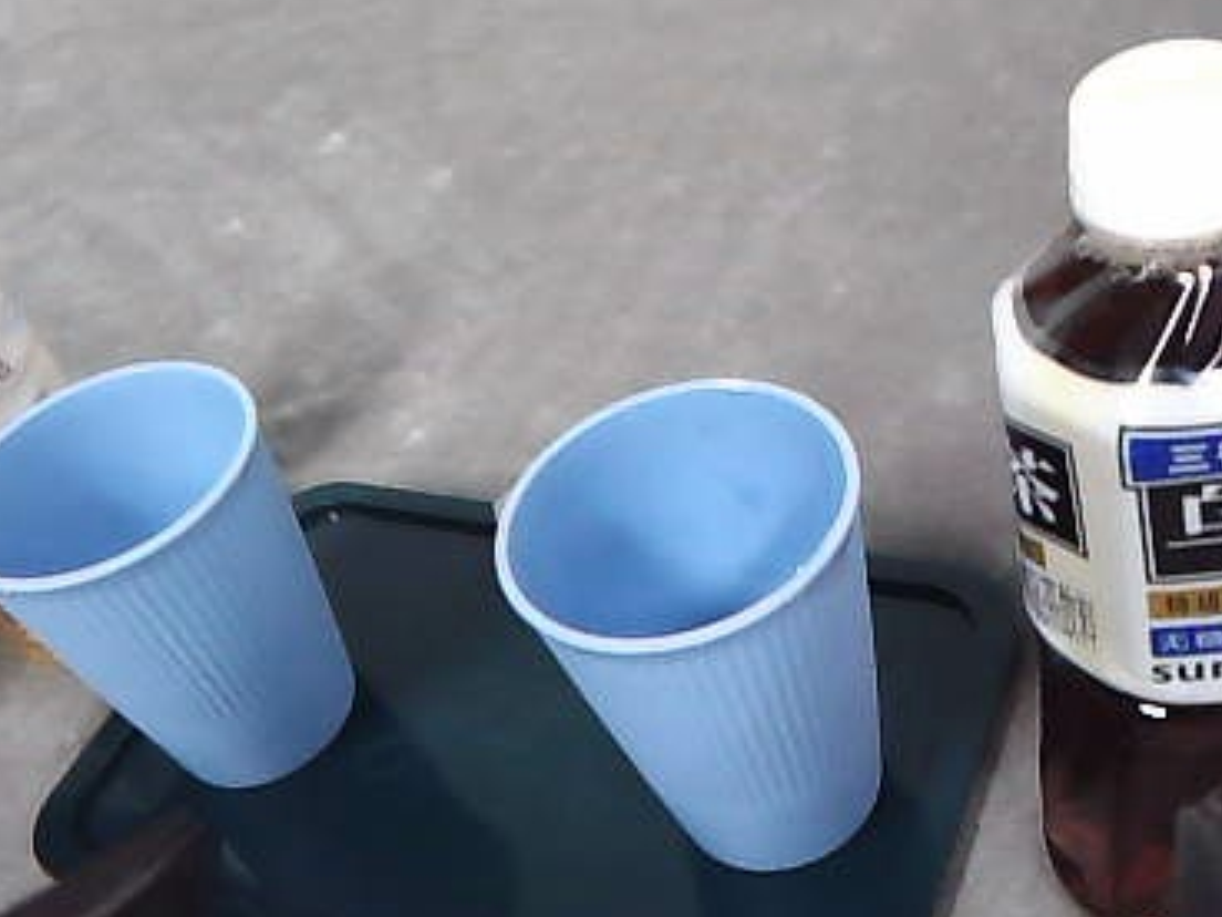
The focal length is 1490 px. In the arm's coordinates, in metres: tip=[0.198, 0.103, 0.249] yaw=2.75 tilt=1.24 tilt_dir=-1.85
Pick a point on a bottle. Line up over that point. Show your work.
Bottle: at (1190, 337)
Going straight down, the gripper lands: below the image
Offset right in the image ≈ 0.065 m
Offset up in the image ≈ 0.119 m
Image right, in the arm's axes = (cos(yaw), sin(yaw)) = (cos(2.75), sin(2.75)) = (-0.924, 0.382)
Image up, in the arm's axes = (-sin(yaw), cos(yaw)) = (-0.382, -0.924)
Move = offset right × image right + offset up × image up = 0.065 × (-0.924, 0.382) + 0.119 × (-0.382, -0.924) = (-0.106, -0.085) m
Goal = tip + move = (0.198, 0.103) + (-0.106, -0.085) = (0.092, 0.018) m
Distance to move = √((-0.106)² + (-0.085)²) = 0.136 m
Lined up already (within 0.02 m)? 0.136 ≥ 0.02, so no
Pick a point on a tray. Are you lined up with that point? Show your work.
Tray: at (476, 862)
Going straight down, the gripper lands: below the image
Offset right in the image ≈ -0.125 m
Offset up in the image ≈ 0.169 m
Image right, in the arm's axes = (cos(yaw), sin(yaw)) = (cos(2.75), sin(2.75)) = (-0.924, 0.382)
Image up, in the arm's axes = (-sin(yaw), cos(yaw)) = (-0.382, -0.924)
Move = offset right × image right + offset up × image up = -0.125 × (-0.924, 0.382) + 0.169 × (-0.382, -0.924) = (0.051, -0.204) m
Goal = tip + move = (0.198, 0.103) + (0.051, -0.204) = (0.249, -0.101) m
Distance to move = √(0.051² + (-0.204)²) = 0.210 m
Lined up (within 0.02 m)? 0.210 ≥ 0.02, so no
